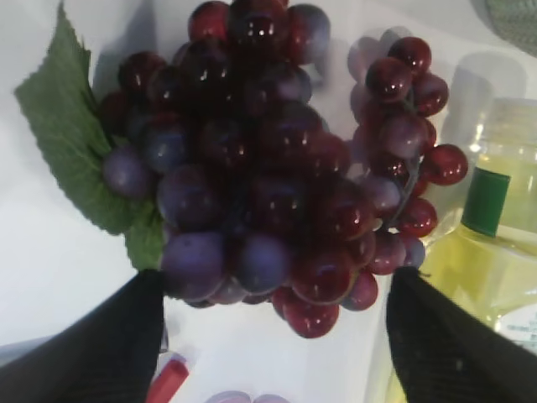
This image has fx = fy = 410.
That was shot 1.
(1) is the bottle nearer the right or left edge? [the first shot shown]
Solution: right
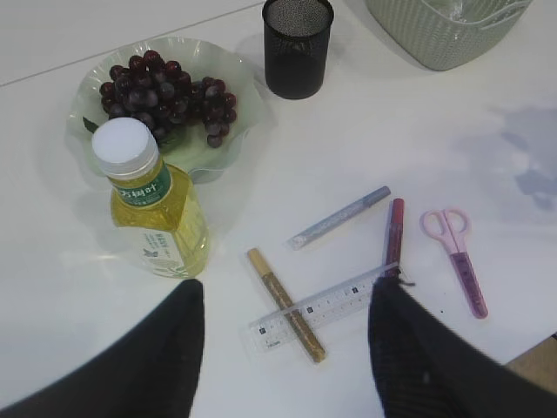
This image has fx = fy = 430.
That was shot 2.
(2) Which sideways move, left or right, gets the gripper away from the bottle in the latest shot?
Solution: right
